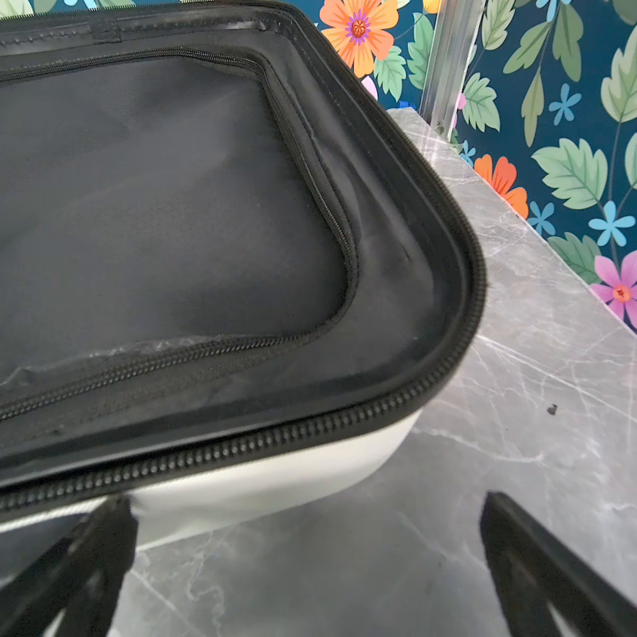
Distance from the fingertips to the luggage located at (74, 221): 14 centimetres.
